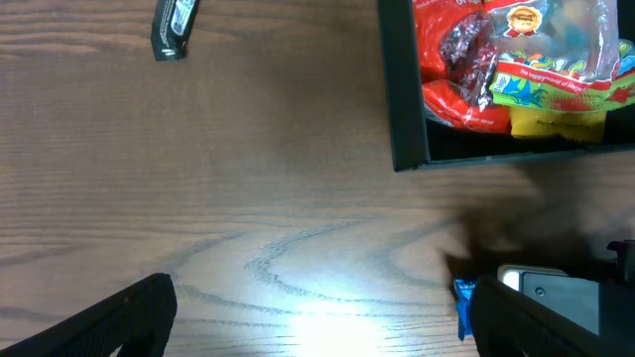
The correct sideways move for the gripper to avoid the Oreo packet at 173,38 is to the right.
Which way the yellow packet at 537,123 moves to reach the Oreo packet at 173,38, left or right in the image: left.
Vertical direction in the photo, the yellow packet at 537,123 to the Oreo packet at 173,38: up.
